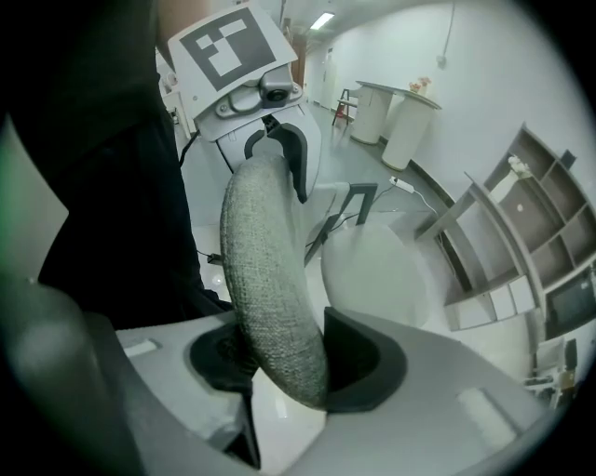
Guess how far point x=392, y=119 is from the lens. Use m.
1.385 m
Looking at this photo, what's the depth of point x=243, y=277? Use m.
0.073 m
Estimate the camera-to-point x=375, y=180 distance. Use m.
1.087 m
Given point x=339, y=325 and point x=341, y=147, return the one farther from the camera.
point x=341, y=147
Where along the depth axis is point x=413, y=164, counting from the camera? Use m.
1.317 m
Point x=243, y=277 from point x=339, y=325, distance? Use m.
0.067 m
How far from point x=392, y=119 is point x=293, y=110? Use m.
2.362 m
